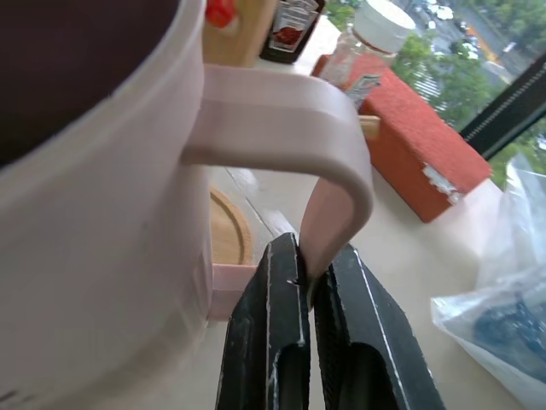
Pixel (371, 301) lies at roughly 65 millimeters from the camera.
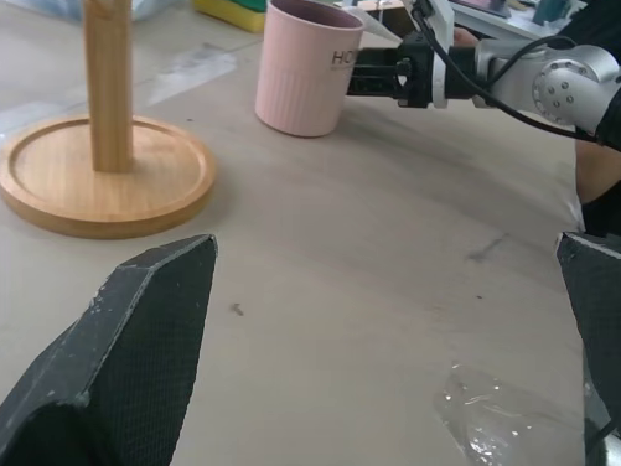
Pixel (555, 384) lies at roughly 255 millimeters from the camera.
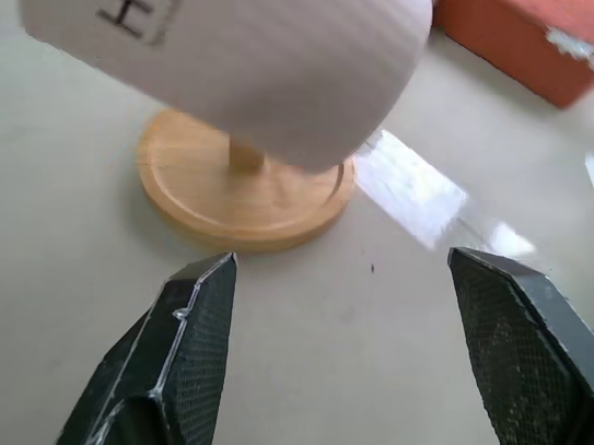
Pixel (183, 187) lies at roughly 232 millimeters from the camera.
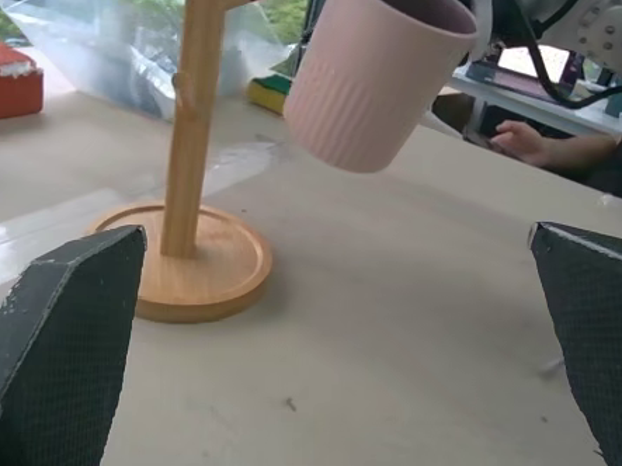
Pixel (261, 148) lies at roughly 586 millimeters from the camera.
